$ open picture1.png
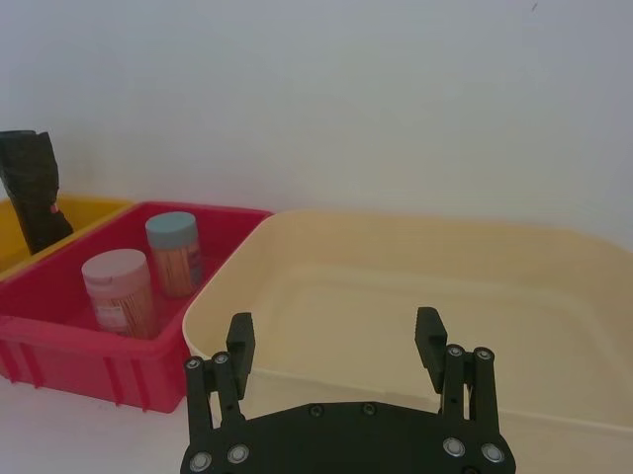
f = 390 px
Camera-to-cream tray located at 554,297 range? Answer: 41.2 cm
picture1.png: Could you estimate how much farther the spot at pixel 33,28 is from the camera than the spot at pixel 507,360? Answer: 10.7 cm
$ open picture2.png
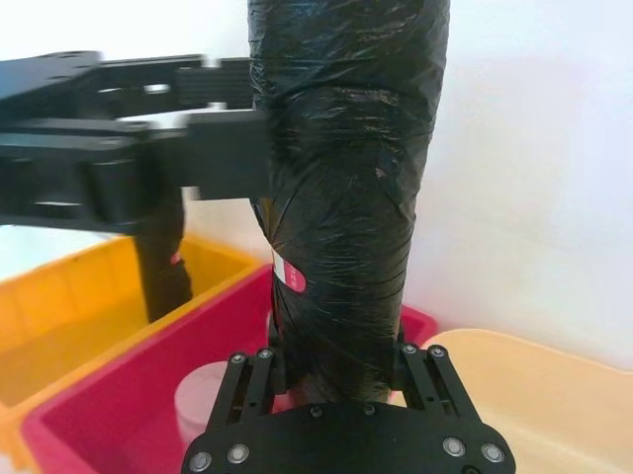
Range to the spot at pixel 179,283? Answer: 40.0 cm
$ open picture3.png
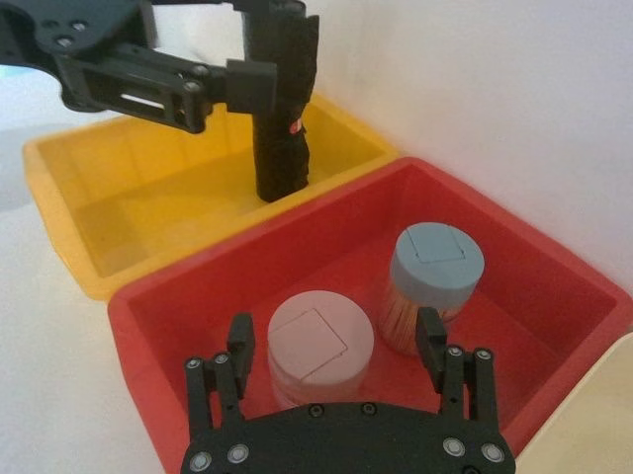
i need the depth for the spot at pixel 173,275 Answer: 21.7 cm
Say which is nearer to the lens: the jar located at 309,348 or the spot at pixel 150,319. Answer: the jar located at 309,348
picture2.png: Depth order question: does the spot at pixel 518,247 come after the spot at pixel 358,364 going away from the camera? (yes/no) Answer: yes
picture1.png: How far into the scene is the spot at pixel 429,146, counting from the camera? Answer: 41.1 cm
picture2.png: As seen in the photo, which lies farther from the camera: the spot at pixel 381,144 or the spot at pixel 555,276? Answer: the spot at pixel 555,276
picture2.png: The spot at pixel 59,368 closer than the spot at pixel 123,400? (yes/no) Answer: no
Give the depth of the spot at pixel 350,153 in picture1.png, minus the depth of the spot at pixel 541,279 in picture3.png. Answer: 17.7 cm
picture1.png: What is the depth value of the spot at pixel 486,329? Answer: 37.5 cm
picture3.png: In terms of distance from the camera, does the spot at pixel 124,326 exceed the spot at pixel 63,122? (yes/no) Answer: no
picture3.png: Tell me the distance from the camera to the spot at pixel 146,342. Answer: 19.0 cm
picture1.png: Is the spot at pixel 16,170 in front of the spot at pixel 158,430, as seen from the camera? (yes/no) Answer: no
